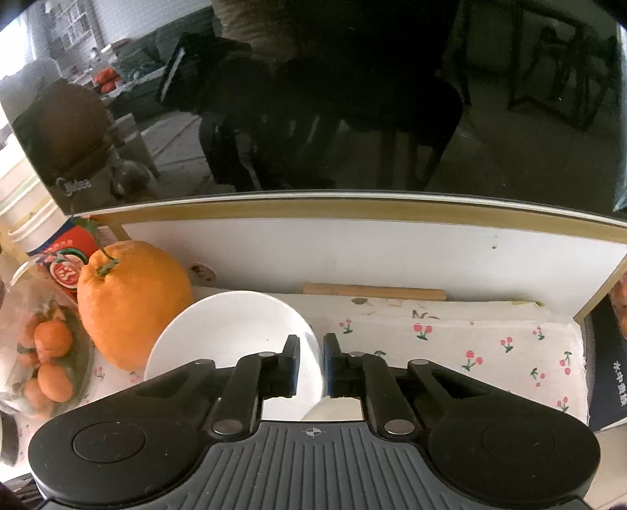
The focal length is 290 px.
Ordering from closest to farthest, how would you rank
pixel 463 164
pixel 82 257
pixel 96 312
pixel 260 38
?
1. pixel 260 38
2. pixel 463 164
3. pixel 96 312
4. pixel 82 257

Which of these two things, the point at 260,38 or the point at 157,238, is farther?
the point at 157,238

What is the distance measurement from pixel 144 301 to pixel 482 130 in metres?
0.20

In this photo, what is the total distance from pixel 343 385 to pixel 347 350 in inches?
4.50

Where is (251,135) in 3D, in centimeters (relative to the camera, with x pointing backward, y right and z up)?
(-9.8, -2.3, 5.0)

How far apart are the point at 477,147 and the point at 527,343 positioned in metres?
0.17

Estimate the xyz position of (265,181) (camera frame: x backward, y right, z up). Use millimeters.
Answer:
(-113, -20, 36)

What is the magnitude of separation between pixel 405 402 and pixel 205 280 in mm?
223

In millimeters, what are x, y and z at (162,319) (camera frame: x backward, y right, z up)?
(-177, -103, -33)

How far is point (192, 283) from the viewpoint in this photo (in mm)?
257

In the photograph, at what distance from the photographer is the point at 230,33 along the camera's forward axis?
6.8 cm

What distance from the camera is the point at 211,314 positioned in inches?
6.45

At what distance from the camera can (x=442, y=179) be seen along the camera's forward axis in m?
0.10

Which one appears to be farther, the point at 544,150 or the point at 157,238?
the point at 157,238

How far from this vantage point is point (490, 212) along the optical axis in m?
0.15

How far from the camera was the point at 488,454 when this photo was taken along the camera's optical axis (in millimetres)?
44

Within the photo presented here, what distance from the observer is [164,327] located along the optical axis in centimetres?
17.6

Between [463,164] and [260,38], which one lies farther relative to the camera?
[463,164]

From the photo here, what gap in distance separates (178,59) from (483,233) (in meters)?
0.19

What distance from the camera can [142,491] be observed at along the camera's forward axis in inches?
1.32

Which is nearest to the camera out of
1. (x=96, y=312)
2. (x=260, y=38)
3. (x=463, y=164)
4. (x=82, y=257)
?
(x=260, y=38)

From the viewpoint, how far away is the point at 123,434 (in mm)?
46

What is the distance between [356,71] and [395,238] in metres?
0.12
